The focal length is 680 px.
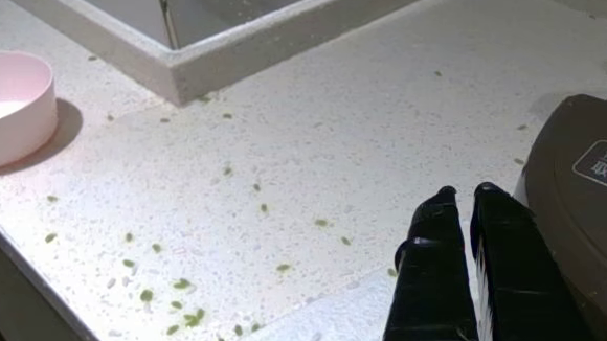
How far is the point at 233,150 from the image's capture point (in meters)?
0.56

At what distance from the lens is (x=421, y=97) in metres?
0.59

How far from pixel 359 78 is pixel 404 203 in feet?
0.61

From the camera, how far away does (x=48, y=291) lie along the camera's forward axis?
0.46 metres

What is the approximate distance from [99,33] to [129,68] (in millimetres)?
49

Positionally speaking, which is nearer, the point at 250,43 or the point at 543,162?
the point at 543,162

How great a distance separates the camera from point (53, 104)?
0.58 m

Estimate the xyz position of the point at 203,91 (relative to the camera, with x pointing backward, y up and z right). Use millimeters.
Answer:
(-623, 67, -85)

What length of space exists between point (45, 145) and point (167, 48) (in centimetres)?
12.7

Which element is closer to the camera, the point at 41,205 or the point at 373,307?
the point at 373,307

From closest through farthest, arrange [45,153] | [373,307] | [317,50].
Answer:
[373,307] < [45,153] < [317,50]

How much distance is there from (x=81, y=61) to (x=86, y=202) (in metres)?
0.23

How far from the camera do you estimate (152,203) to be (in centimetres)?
51.2

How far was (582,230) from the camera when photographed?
17.3cm

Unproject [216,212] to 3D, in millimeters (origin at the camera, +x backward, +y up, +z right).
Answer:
(-495, -32, -61)

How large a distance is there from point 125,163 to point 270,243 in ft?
0.51

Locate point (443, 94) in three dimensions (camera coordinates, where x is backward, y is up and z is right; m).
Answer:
(-0.597, 0.067, 0.125)

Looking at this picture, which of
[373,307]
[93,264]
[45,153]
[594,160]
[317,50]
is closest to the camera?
[594,160]

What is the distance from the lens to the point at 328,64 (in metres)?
0.66

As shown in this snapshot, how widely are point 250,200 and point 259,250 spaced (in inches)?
2.18

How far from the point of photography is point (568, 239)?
0.17 metres

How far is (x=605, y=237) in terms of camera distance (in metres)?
0.17

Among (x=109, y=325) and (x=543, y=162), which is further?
(x=109, y=325)
